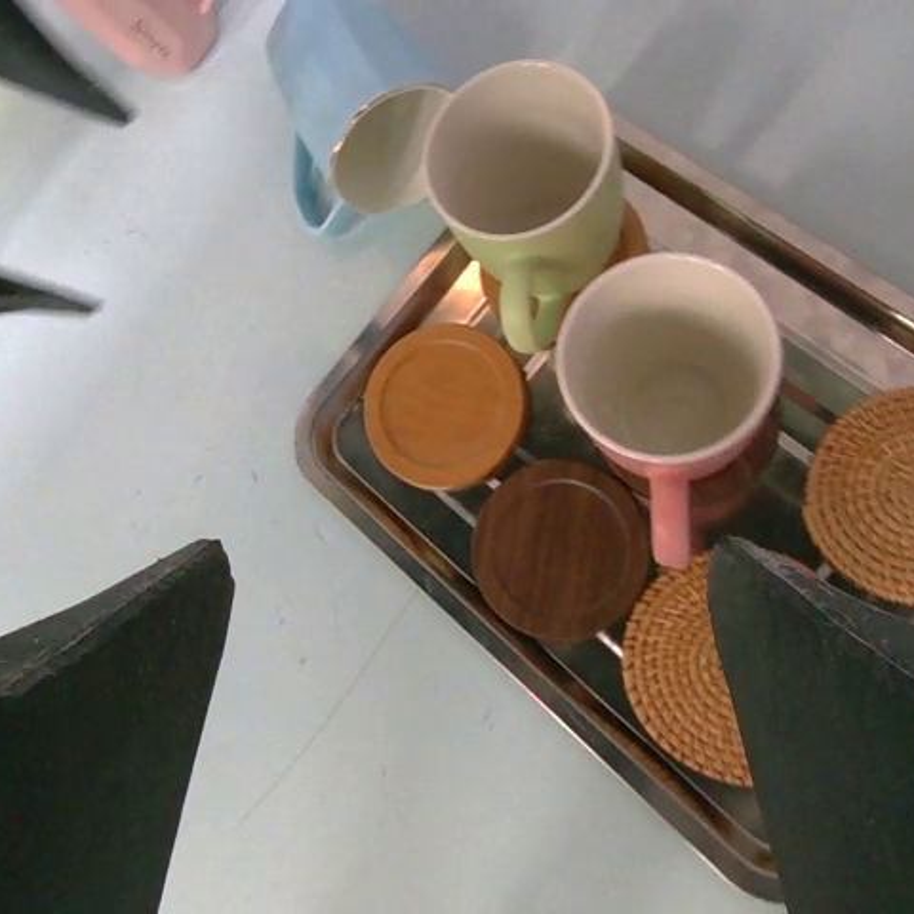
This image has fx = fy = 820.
**Question:** Sweeping upward from the bottom border of the picture, would the light green cup at column 501, row 147 be reached after the pink cup at column 669, row 351?
[A] no
[B] yes
**Answer:** B

**Question:** Zoomed in at the bottom of this image and scrolling up, which of the pink cup at column 669, row 351 or the blue cup at column 343, row 56 comes into view first?
[A] the pink cup
[B] the blue cup
**Answer:** A

**Question:** Scanning the photo from the right edge inward, does the pink cup at column 669, row 351 show up later than the blue cup at column 343, row 56?
[A] no
[B] yes
**Answer:** A

**Question:** To look directly at the pink cup at column 669, row 351, should a person sharing the camera's viewpoint turn left or right?
[A] left
[B] right
**Answer:** B

